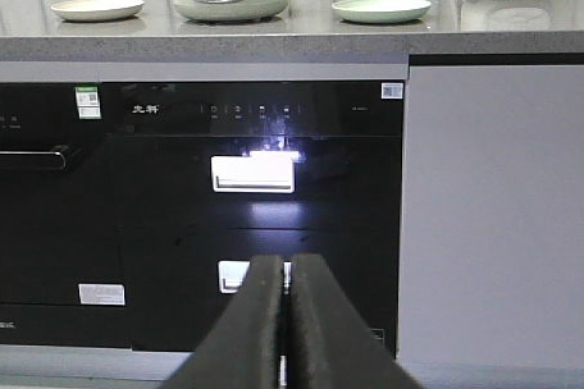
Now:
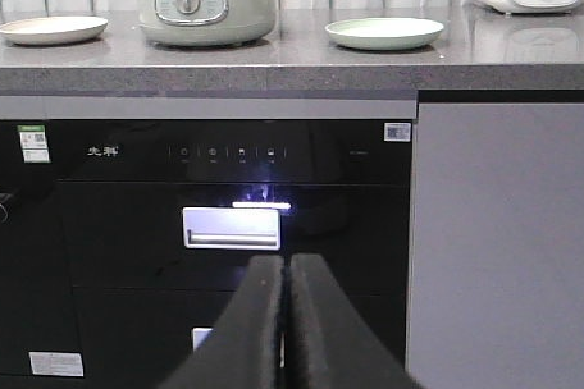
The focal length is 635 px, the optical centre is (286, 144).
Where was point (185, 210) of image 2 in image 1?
[213, 159]
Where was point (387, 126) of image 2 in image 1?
[383, 85]
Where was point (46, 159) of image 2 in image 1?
[98, 115]
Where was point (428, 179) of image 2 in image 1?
[417, 130]
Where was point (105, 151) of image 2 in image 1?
[148, 109]
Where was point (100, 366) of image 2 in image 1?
[138, 297]
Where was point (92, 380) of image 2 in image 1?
[132, 309]
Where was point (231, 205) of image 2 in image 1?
[252, 154]
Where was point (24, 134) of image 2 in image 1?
[80, 95]
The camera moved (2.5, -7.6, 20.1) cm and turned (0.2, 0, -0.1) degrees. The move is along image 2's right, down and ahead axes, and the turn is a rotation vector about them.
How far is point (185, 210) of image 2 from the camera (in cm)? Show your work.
Same point in image 1: (213, 159)
Lens distortion: small
Without the rotation = (213, 159) rotated by (-0.2, 0, 0.1) degrees = (213, 161)
Parallax in y = 161 − 210 = -49 px
Pixels from centre = 161 − 144 = 17 px
Depth = (focal length × move down − pixels from centre × move ahead) / parallax = (635 × (-7.6) − 17 × 20.1) / (-49) = (-4826 − 341.7) / (-49) = -5167.7 / (-49) = 105.5 cm
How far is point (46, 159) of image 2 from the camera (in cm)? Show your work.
Same point in image 1: (98, 115)
Lens distortion: small
Without the rotation = (98, 115) rotated by (-0.2, 0, 0.1) degrees = (98, 117)
Parallax in x = 98 − 46 = 52 px
Pixels from centre = 98 − 286 = -188 px
Depth = (focal length × move right − pixels from centre × move ahead) / parallax = (635 × 2.5 − (-188) × 20.1) / 52 = (1587.5 − (-3778.8)) / 52 = 5366.3 / 52 = 103.2 cm
